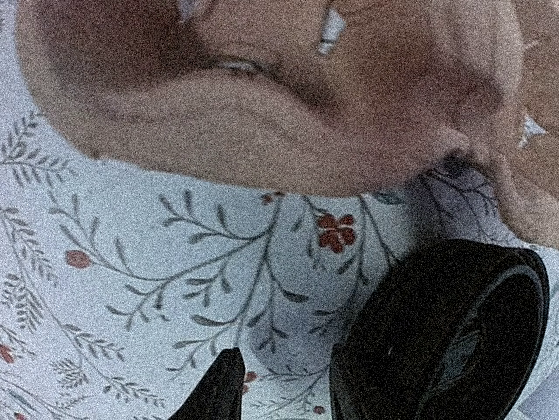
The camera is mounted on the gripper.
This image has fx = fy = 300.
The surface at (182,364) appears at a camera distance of 10.5 cm.
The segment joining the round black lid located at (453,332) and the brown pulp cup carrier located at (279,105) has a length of 7.4 cm.
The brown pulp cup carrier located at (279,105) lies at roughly 5.1 cm from the camera.
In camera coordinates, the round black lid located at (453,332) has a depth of 6.8 cm.
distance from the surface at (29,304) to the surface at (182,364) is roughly 7.0 cm
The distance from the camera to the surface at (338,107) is 8.6 cm.
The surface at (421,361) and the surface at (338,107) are 7.9 cm apart.
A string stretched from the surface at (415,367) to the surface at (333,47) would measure 10.1 cm.
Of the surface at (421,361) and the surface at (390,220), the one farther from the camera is the surface at (390,220).
